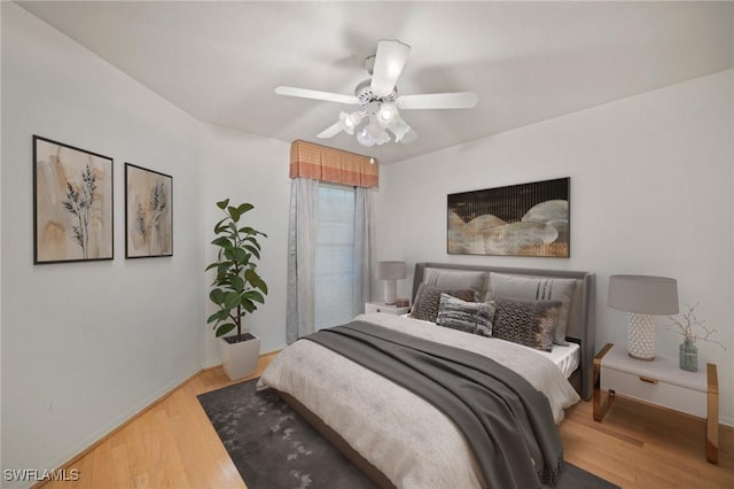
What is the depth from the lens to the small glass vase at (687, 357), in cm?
195.1
